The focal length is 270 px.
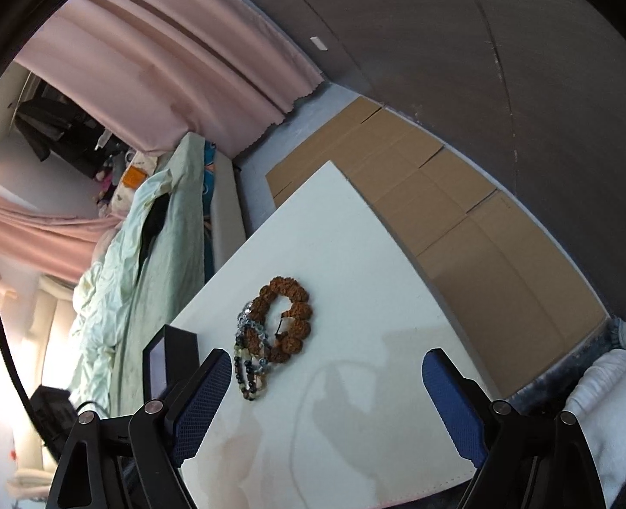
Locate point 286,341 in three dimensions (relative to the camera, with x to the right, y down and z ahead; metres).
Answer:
(-0.025, 0.081, 0.241)

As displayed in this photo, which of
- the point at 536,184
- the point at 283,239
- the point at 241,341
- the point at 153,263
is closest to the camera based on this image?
the point at 241,341

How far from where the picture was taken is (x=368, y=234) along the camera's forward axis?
246 mm

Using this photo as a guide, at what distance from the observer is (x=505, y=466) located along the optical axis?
37 millimetres

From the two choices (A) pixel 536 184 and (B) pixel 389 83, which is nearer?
(A) pixel 536 184

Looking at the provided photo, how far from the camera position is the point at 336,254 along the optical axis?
0.262 meters

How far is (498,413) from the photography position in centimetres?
5.7

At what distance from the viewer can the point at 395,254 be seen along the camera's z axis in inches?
8.59

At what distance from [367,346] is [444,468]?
117 mm

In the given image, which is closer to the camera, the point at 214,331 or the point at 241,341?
the point at 241,341

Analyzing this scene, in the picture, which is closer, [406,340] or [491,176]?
[406,340]

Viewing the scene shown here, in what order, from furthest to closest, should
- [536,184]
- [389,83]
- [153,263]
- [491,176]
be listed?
[389,83] → [153,263] → [491,176] → [536,184]

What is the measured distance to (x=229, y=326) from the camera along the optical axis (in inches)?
13.07

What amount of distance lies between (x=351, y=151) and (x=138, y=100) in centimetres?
122.9

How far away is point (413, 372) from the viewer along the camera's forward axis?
168 mm

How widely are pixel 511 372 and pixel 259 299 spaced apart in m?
0.530

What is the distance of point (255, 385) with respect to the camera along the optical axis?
9.95 inches

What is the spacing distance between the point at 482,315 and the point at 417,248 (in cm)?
25.6

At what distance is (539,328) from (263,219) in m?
1.134

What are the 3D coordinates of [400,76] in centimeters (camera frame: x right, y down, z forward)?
(26.1, -56.0, 65.9)

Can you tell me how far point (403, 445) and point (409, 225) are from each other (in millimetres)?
655

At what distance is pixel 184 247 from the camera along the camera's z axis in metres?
0.701

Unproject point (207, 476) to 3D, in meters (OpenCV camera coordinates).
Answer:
(-0.150, 0.295, 0.246)
